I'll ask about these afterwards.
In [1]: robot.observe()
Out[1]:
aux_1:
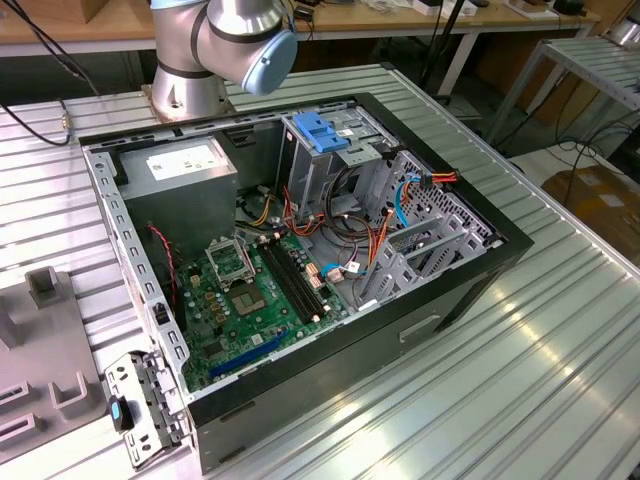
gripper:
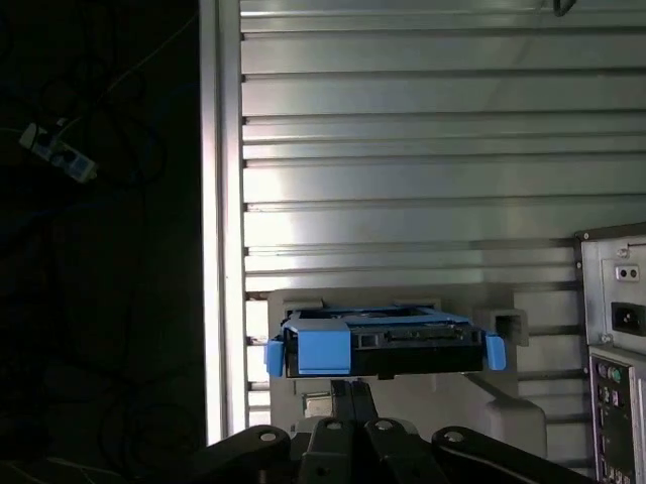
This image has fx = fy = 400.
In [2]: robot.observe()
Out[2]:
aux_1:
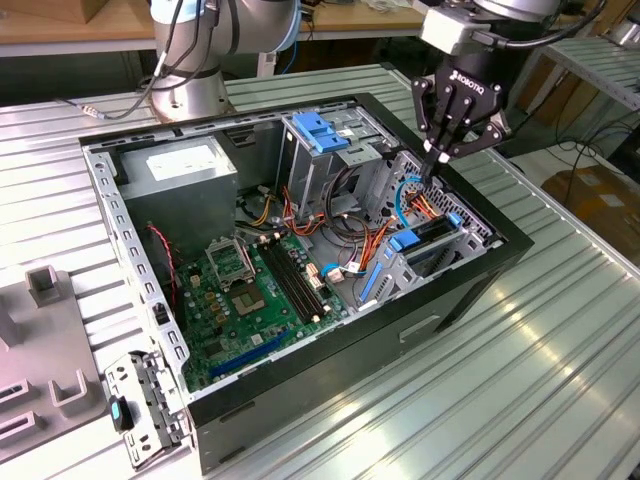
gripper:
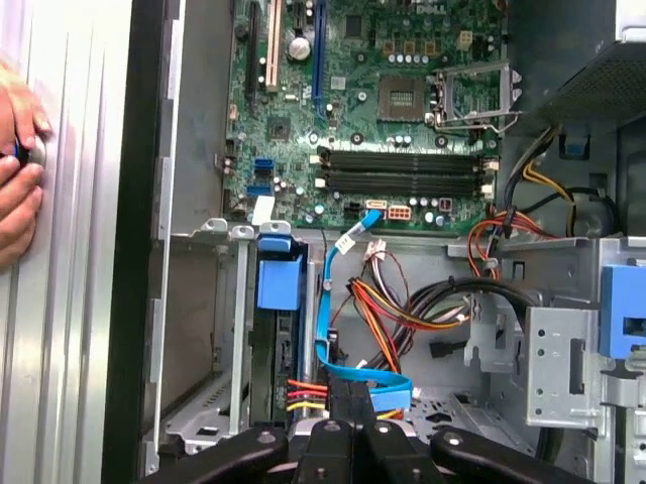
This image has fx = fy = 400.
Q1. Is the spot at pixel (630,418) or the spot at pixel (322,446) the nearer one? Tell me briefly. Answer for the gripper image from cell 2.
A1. The closer one is the spot at pixel (322,446).

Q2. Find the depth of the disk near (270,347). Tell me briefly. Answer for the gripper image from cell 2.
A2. Maybe 22.3 cm.

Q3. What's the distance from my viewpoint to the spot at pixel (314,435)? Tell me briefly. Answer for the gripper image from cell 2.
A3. Depth: 10.8 cm.

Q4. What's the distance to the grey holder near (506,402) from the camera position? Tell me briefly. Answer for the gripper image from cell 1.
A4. The camera is 21.9 cm from the grey holder near (506,402).

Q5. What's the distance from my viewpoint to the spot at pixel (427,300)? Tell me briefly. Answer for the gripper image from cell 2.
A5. Roughly 31.7 cm from the viewpoint.

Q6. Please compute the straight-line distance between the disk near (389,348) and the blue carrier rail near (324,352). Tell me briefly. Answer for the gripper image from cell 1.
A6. Roughly 3.3 cm.

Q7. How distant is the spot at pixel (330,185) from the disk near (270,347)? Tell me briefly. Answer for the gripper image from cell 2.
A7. Best guess: 17.6 cm.

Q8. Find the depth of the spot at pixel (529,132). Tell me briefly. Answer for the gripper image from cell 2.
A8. Around 35.4 cm.

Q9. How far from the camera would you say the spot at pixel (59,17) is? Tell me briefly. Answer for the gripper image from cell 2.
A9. Looks like 39.8 cm.

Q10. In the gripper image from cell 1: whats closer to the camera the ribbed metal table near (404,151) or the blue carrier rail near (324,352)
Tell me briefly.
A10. Looks like the blue carrier rail.

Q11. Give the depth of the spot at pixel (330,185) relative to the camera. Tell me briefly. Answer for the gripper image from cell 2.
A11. I'd say 35.5 cm.

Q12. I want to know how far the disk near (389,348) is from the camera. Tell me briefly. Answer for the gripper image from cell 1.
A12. 20.0 cm, roughly.

